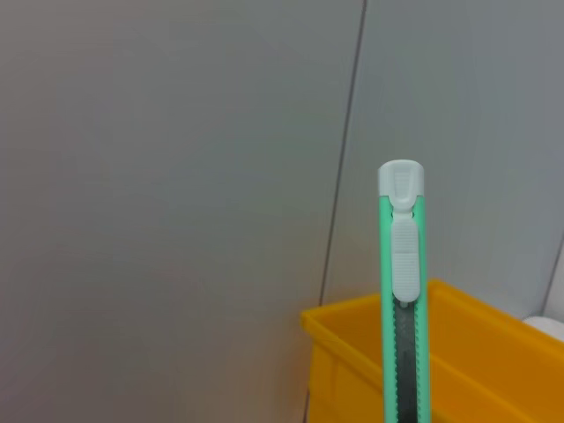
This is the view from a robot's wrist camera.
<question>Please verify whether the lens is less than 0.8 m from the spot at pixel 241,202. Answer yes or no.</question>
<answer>Yes</answer>
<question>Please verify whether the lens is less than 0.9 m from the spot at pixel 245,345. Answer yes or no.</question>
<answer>Yes</answer>
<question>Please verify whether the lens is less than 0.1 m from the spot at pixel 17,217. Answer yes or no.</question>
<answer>No</answer>
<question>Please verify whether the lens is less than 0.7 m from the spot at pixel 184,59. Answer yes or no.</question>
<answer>Yes</answer>
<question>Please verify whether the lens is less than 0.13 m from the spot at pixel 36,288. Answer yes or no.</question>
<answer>No</answer>
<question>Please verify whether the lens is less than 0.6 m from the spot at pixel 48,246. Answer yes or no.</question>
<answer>Yes</answer>
